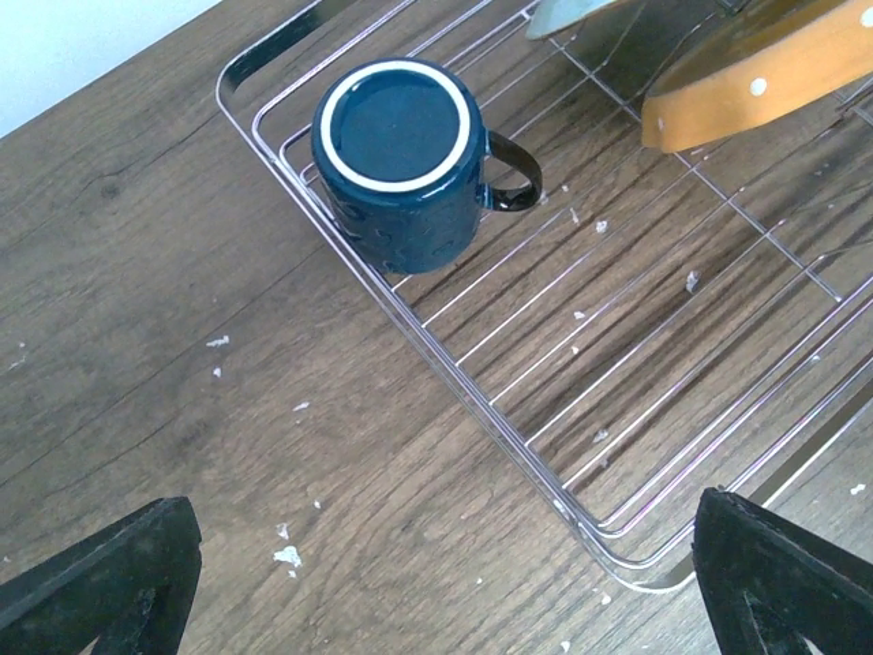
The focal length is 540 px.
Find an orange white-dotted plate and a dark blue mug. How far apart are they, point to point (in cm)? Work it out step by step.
Orange white-dotted plate: at (783, 53), depth ≈ 21.2 cm
Dark blue mug: at (401, 139), depth ≈ 24.9 cm
Offset in the image plane ≈ 15.7 cm
Depth offset = 24.9 - 21.2 = 3.7 cm
Total distance = sqrt(offset in the image plane^2 + depth offset^2) = sqrt(15.7^2 + 3.7^2) = 16.1 cm
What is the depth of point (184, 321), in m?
0.349
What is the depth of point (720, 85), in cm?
23.3
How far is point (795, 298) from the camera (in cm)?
33.4
